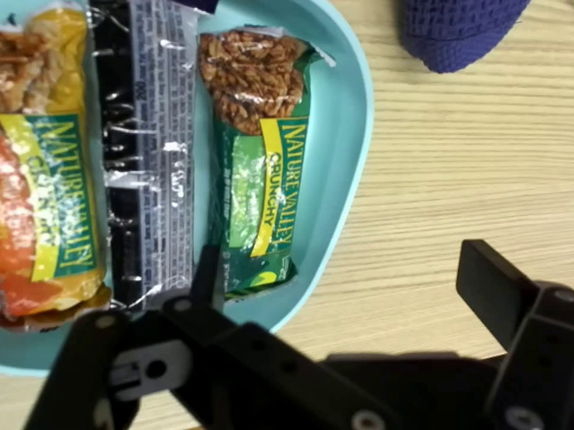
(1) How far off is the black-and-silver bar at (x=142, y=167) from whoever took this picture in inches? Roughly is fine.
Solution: 6 inches
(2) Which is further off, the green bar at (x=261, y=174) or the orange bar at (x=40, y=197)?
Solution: The green bar
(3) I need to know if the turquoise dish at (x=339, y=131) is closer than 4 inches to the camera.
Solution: Nope
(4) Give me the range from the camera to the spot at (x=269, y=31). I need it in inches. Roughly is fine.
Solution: 7 inches
